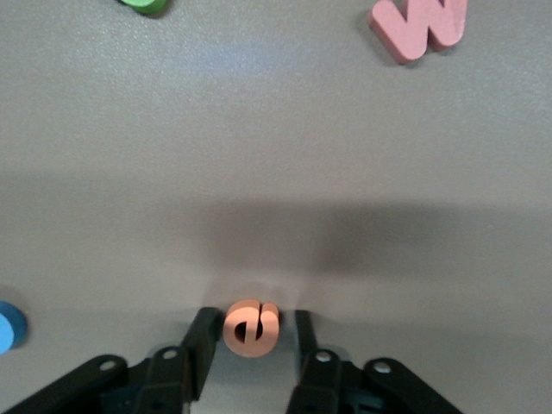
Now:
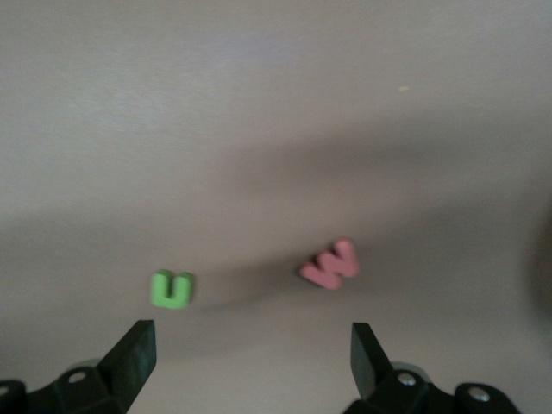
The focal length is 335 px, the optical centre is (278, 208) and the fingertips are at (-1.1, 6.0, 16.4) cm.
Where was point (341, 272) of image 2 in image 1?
[434, 29]
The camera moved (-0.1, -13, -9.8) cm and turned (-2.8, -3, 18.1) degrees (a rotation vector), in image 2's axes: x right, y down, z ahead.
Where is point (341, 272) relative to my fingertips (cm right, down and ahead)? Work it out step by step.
Match in image 1: (434, 29)
Lens distortion: small
Corrected for the turn = (434, 29) rotated by (2.8, 3, -18.1) degrees = (391, -42)
Parallax in y = -42 − 272 = -314 px
Pixels from centre = -42 − 208 = -250 px
Depth = (focal length × move down − pixels from centre × move ahead) ÷ parallax = (335 × (-13) − (-250) × (-9.8)) ÷ (-314) = (-4355 − 2450) ÷ (-314) = -6805 ÷ (-314) = 21.7 cm
Right of the camera = (x − centre x) × depth ÷ focal length = (341 − 278) × 21.7 ÷ 335 = 4.1 cm
Down from the camera = (y − centre y) × depth ÷ focal length = (272 − 208) × 21.7 ÷ 335 = 4.1 cm
Offset = (right, down, depth) − fingertips = (4.1, 4.1, 21.7) − (-1.1, 6.0, 16.4) = (5.2, -1.9, 5.3) cm
If I closed now, would that point be between the fingertips? no
